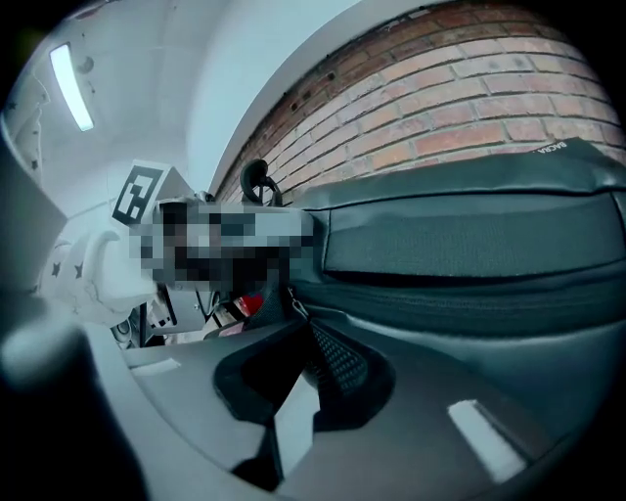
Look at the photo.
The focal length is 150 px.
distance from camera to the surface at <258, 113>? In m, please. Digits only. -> 0.489
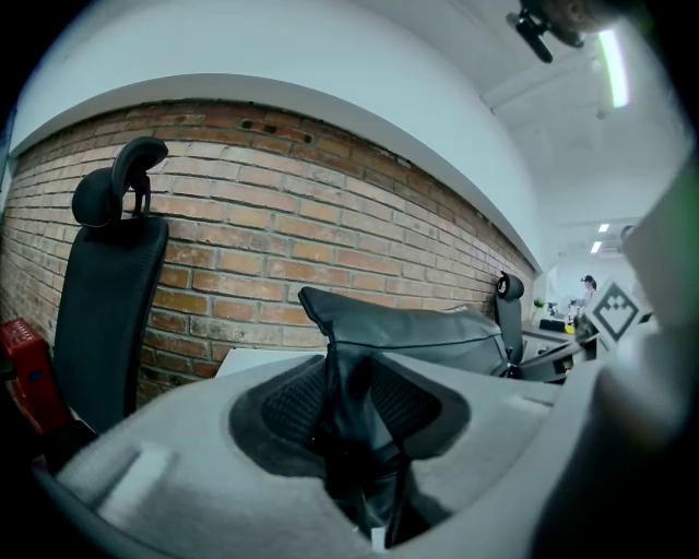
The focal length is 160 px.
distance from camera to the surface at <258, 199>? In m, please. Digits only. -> 0.367
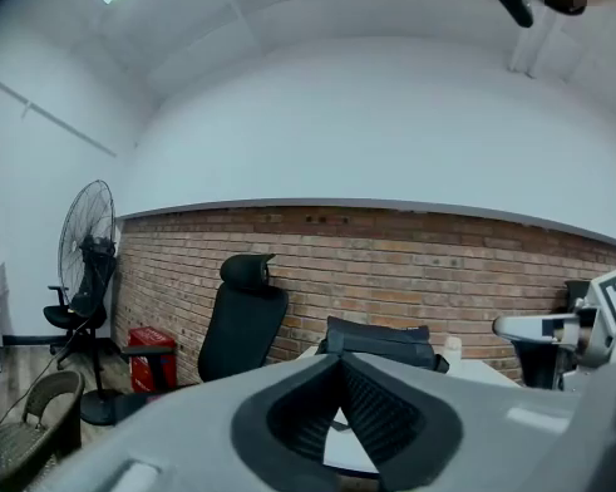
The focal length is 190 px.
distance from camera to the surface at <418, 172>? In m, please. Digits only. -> 0.707
